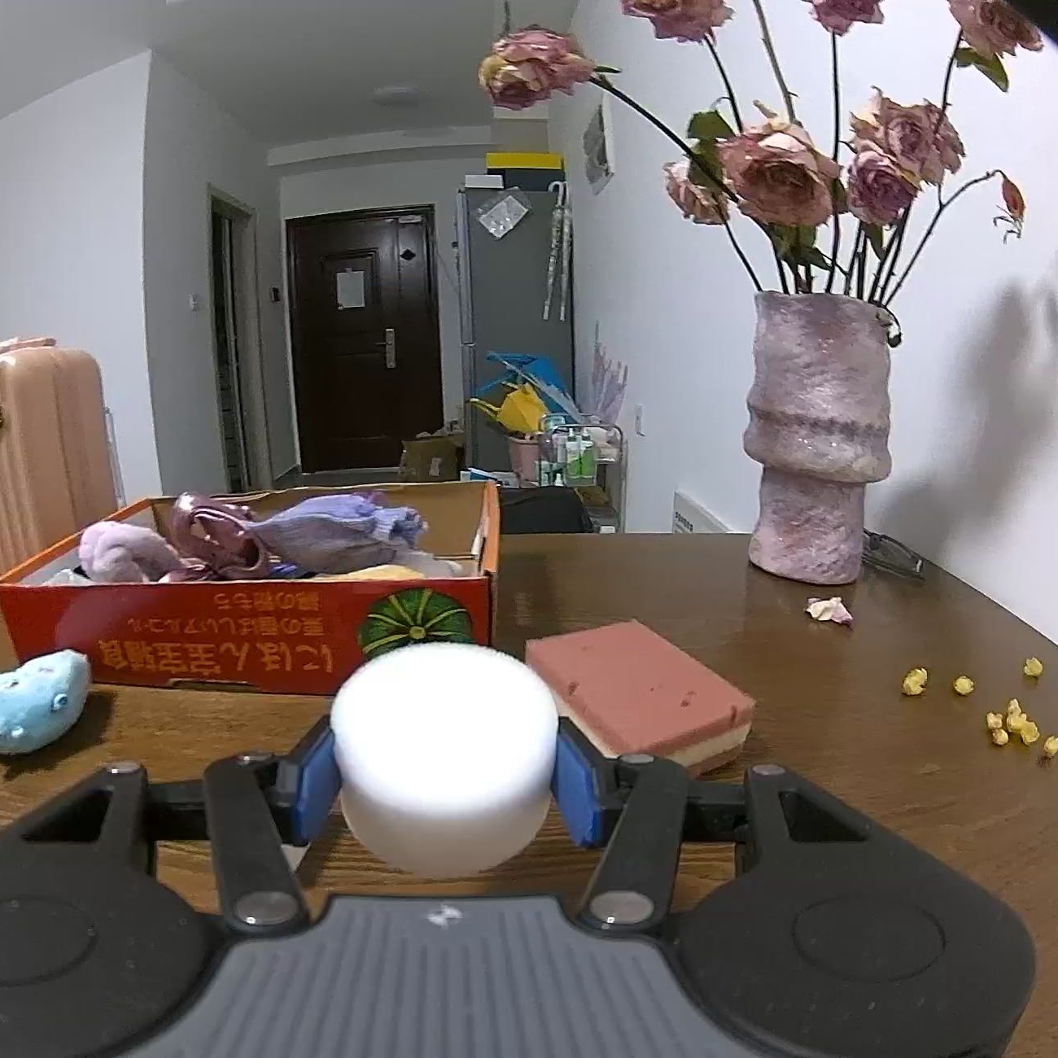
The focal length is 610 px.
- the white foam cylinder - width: 4.6cm.
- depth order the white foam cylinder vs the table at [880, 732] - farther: The table.
